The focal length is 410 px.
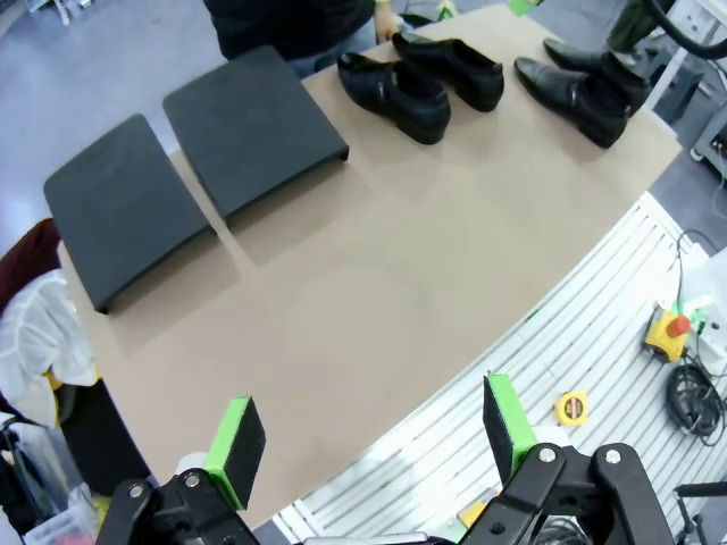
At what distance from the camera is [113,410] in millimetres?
1003

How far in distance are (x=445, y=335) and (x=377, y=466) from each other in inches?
9.85

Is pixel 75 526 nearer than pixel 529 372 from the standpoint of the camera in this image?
No

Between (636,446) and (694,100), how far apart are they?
2.856 metres

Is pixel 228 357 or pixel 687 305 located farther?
pixel 687 305

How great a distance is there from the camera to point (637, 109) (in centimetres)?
72.3

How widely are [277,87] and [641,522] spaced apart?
2.223 feet

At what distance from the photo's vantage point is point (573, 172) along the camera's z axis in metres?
0.673

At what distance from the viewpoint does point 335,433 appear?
0.511 m

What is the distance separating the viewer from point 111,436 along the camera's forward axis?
38.37 inches

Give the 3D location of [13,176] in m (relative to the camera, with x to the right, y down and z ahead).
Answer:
(-2.111, -0.618, 1.772)

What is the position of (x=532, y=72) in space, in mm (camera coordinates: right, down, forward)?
(343, -425, 725)

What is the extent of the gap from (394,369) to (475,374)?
204mm

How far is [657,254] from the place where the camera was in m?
0.760

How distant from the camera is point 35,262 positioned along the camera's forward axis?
0.779m

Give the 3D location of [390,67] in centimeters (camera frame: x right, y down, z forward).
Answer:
(4.4, -36.3, 64.5)

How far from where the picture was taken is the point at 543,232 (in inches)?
24.58

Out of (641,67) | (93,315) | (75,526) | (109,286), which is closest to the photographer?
(109,286)

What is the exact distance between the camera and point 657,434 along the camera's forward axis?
62.2cm

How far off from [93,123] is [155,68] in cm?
49.8

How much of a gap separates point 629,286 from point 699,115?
2479 mm

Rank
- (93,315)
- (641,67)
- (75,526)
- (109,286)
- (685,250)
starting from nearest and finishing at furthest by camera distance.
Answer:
(109,286), (93,315), (641,67), (685,250), (75,526)
